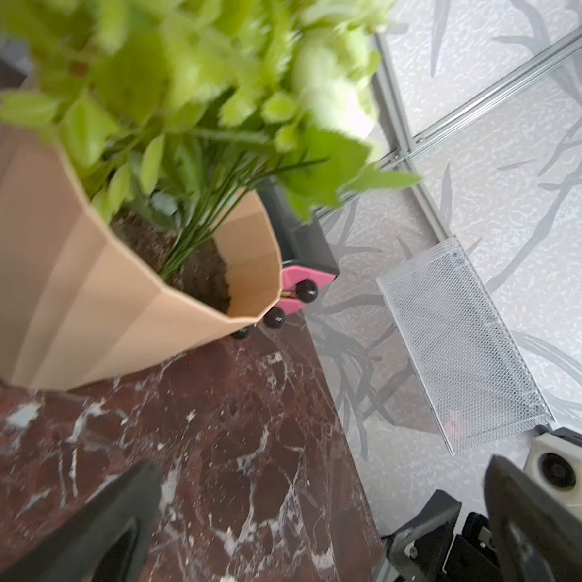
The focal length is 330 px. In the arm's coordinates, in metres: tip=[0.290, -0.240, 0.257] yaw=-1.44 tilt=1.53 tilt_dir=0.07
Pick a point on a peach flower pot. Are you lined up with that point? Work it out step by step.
Peach flower pot: pixel (51, 306)
Where the gripper would land if lowered straight down: left of the image
Gap right in the image ≈ -0.074 m (as if seen from straight overhead; perspective puts the point's pixel right of the landing spot)
Gap up in the image ≈ 0.090 m
Image right, in the arm's axes = (cos(yaw), sin(yaw)) = (cos(-1.44), sin(-1.44)) = (0.130, -0.991)
Image up, in the arm's axes = (-sin(yaw), cos(yaw)) = (0.991, 0.130)
Move = gap right · image right + gap up · image up = -0.074 · (0.130, -0.991) + 0.090 · (0.991, 0.130) = (0.080, 0.085) m
New position = tip + move = (0.290, -0.240) + (0.080, 0.085) = (0.370, -0.155) m
Length of the move = √(0.080² + 0.085²) = 0.117 m
Lined up (within 0.02 m)? 0.117 ≥ 0.02, so no
